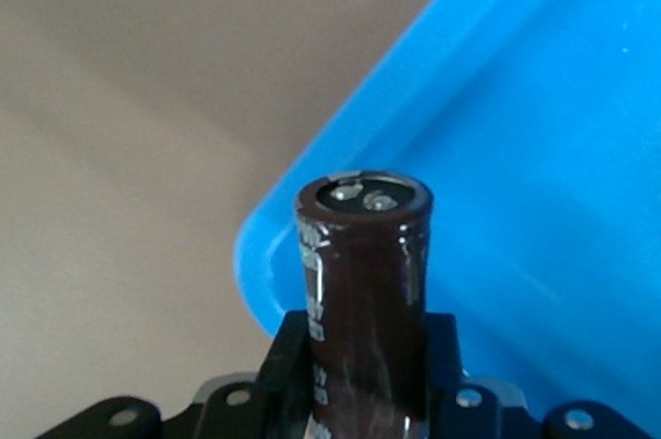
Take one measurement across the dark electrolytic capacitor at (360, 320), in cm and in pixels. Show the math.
True size ≈ 2.4 cm
Endpoints: (310, 320), (422, 320)
Size in pixels = 422 - 310 = 112 px
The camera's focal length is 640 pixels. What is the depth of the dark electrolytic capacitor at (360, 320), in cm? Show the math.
Distance from the camera = focal length × true size / size in pixels = 640 × 2.4 / 112 = 13.7 cm
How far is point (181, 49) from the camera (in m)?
0.235
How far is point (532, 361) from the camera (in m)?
0.239
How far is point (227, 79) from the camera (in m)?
0.234
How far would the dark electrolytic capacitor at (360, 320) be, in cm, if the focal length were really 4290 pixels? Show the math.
Distance from the camera = focal length × true size / size in pixels = 4290 × 2.4 / 112 = 91.9 cm
